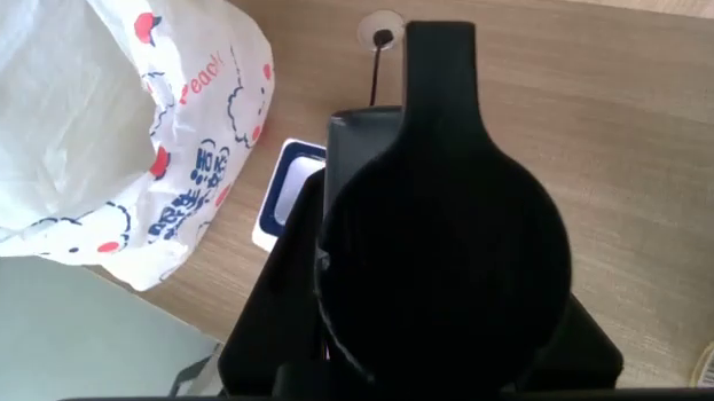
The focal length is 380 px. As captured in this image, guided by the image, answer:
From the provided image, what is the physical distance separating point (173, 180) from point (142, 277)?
0.150 metres

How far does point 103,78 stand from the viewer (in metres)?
0.416

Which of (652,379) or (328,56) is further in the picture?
(328,56)

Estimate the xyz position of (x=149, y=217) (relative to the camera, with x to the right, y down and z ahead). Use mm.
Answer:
(-158, 13, 286)

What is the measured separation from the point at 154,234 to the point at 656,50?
1.662 ft

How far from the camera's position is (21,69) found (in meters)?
0.354

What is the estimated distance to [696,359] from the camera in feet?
0.936

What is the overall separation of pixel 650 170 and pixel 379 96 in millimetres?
273

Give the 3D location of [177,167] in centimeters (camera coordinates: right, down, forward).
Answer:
(-13.6, -2.5, 28.4)

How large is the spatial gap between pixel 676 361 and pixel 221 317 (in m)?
0.396

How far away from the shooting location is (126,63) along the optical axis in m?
0.427

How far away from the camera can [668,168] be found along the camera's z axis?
33.6cm

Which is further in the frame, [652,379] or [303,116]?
[303,116]

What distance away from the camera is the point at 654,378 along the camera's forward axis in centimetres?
28.7

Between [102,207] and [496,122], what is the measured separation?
0.355m

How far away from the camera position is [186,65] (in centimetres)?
30.0

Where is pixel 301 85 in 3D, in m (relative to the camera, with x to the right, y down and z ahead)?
(-0.068, -0.141, 0.462)

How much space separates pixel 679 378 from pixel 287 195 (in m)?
0.345

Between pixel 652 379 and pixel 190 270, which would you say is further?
pixel 190 270

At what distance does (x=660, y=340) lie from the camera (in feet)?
0.965

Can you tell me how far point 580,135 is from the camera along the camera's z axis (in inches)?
14.35
